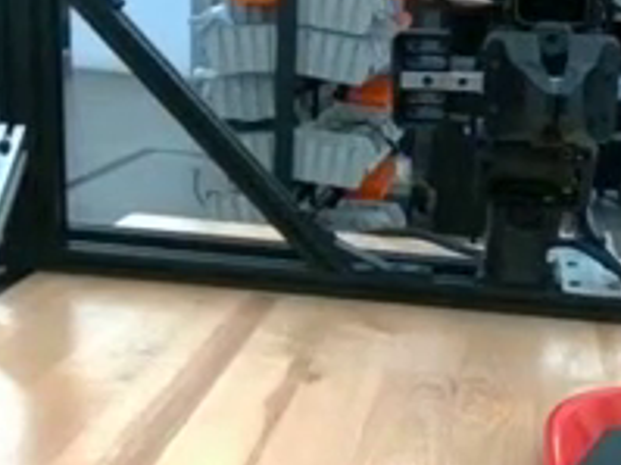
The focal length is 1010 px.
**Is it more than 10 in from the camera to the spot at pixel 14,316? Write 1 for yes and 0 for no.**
1

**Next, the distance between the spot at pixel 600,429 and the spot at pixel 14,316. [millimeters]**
390 mm

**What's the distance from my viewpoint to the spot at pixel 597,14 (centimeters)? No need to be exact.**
57 cm

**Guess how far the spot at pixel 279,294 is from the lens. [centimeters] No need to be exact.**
77 cm

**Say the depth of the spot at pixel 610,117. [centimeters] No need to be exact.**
55 cm

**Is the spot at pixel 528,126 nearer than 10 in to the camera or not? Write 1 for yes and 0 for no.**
0

